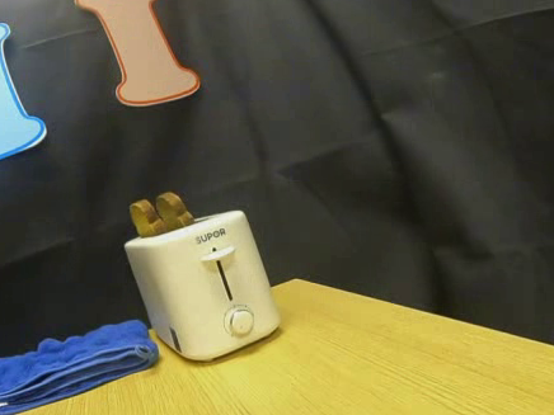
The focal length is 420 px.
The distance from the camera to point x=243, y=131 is 30.6 inches.
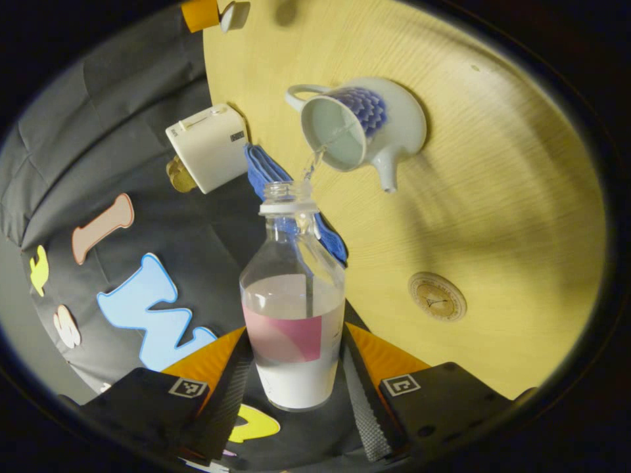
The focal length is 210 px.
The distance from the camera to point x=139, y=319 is 15.3 inches.
